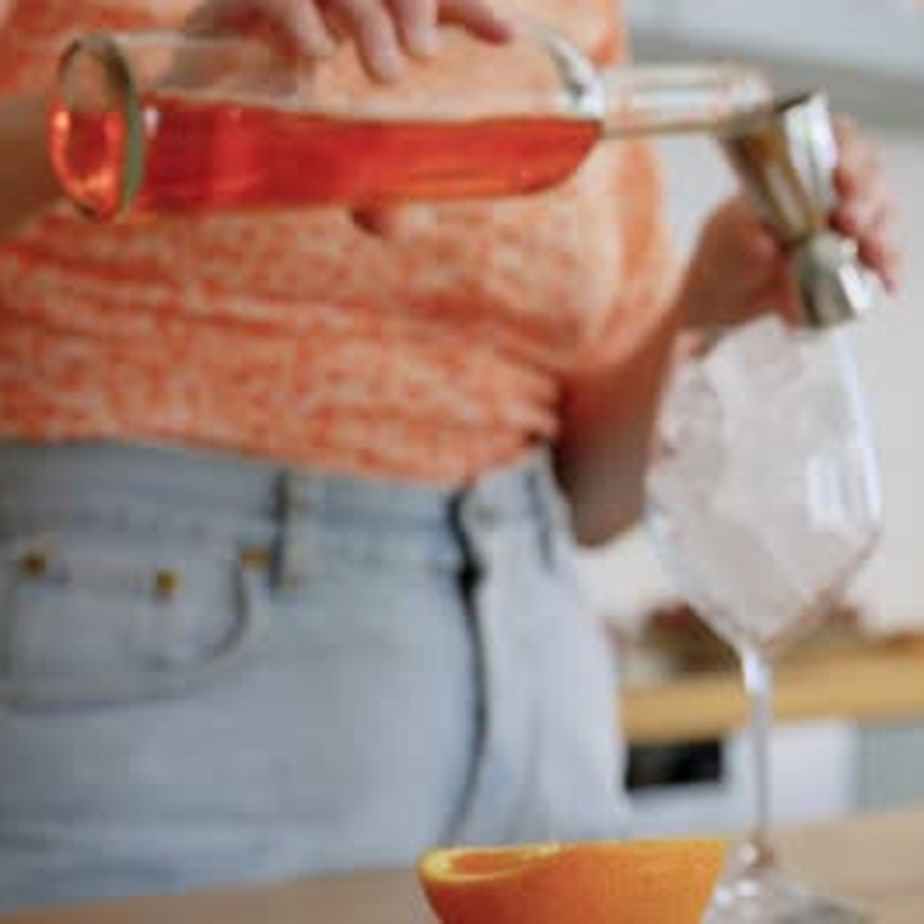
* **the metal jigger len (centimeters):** 9
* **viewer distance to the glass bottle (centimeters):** 143
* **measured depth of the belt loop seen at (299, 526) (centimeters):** 170
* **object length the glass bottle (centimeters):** 27
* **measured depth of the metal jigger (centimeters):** 157
